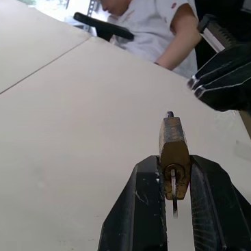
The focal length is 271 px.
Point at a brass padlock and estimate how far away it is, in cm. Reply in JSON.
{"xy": [174, 157], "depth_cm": 9.5}
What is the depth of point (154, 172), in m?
0.08
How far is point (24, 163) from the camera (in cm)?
24.6
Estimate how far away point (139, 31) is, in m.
0.95
